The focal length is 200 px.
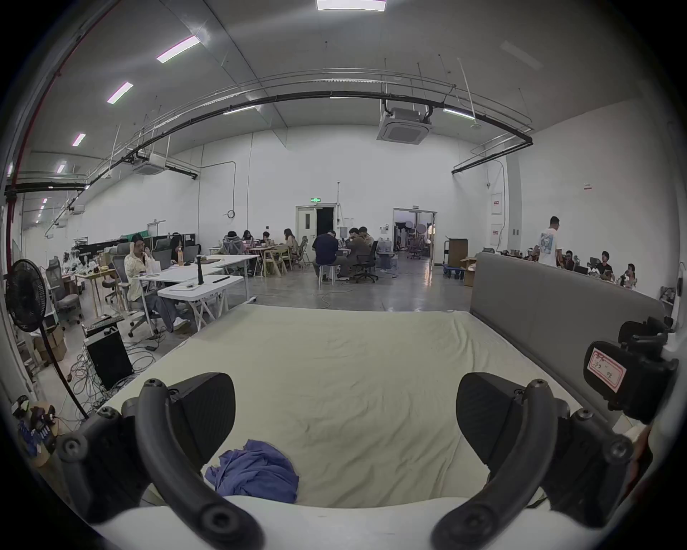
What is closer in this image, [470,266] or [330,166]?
[470,266]

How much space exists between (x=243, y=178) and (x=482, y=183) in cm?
960.2

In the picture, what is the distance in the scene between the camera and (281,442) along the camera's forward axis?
467 millimetres

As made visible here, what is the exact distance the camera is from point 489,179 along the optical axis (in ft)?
20.780

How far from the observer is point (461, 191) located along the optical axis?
668.7 centimetres

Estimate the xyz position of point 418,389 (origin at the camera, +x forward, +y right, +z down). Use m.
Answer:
(0.714, 0.302, 0.464)

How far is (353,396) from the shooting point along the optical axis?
0.696 m

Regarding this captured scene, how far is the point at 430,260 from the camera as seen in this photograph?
7317mm

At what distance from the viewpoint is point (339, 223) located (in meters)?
7.144

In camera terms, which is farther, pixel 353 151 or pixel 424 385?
pixel 353 151

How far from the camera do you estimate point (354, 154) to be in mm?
6610

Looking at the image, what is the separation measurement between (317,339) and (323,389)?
422 millimetres

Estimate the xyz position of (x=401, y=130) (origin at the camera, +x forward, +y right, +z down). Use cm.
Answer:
(337.3, 117.1, -297.1)

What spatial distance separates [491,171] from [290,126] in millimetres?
8186

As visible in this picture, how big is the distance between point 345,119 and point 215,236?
6873mm

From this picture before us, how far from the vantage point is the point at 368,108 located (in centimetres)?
511.8

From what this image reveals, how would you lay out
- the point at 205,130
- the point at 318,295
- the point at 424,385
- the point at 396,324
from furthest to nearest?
the point at 205,130
the point at 318,295
the point at 396,324
the point at 424,385

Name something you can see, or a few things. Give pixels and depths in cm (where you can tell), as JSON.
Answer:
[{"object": "grey padded panel", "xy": [551, 297]}, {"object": "pale sheet", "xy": [354, 372], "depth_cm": 84.9}]
